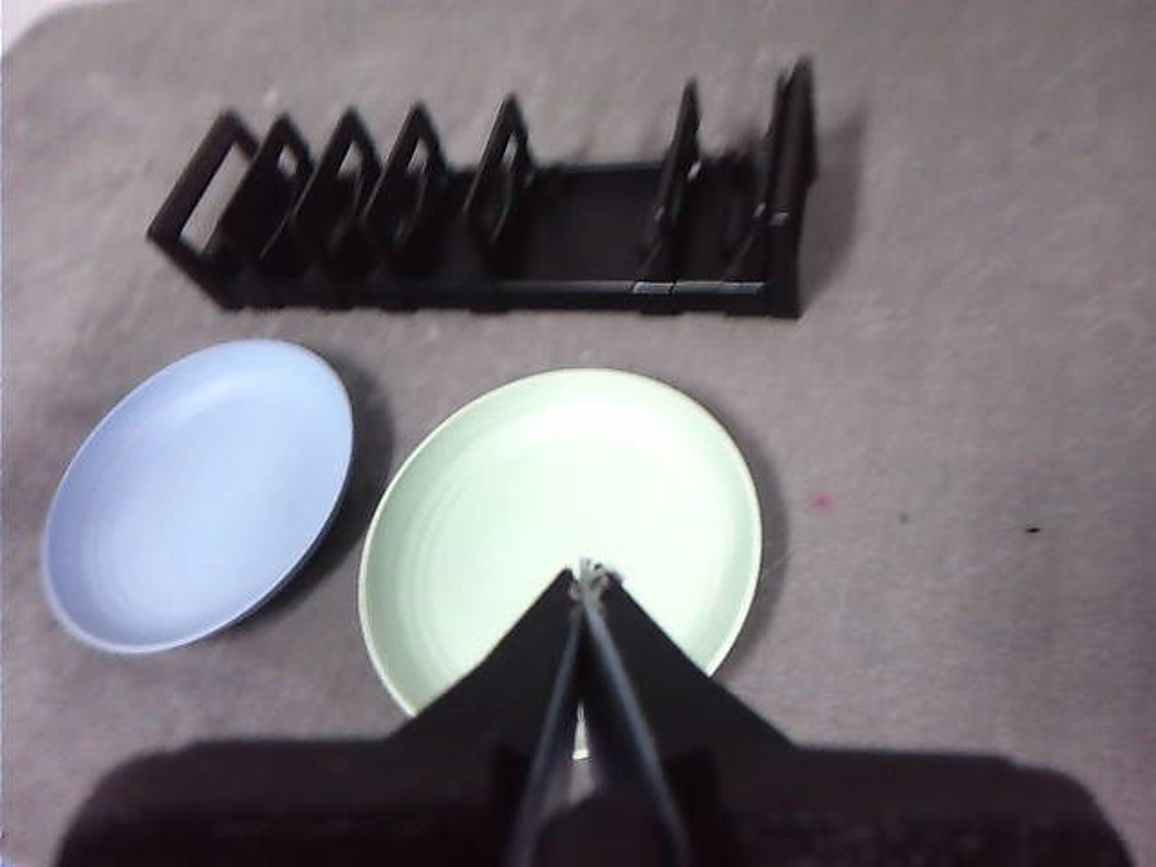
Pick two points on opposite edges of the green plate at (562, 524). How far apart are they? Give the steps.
True size ≈ 20.6 cm
Edges: (361, 559), (758, 504)
Size in pixels = √((758 - 361)² + (559 - 504)²) = 401 px
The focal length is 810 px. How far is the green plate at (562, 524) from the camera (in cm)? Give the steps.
Distance from the camera = focal length · true size / size in pixels = 810 · 20.6 / 401 = 41.6 cm
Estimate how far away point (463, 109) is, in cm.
63.1
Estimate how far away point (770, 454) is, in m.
0.416
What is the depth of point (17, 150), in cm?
77.4
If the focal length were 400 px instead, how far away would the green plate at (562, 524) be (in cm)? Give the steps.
Distance from the camera = focal length · true size / size in pixels = 400 · 20.6 / 401 = 20.5 cm
